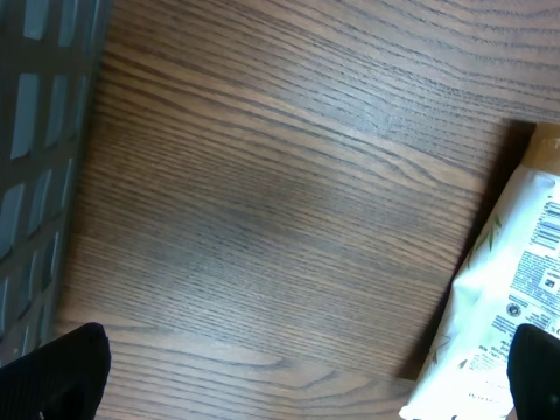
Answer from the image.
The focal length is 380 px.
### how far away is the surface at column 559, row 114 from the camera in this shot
The depth is 22 centimeters.

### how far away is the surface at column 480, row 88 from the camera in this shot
The depth is 22 centimeters.

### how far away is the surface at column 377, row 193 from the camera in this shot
The depth is 23 centimeters.

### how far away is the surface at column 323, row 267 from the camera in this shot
The depth is 25 centimeters.

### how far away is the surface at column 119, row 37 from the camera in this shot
The depth is 21 centimeters.

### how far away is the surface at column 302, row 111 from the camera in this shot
The depth is 22 centimeters.

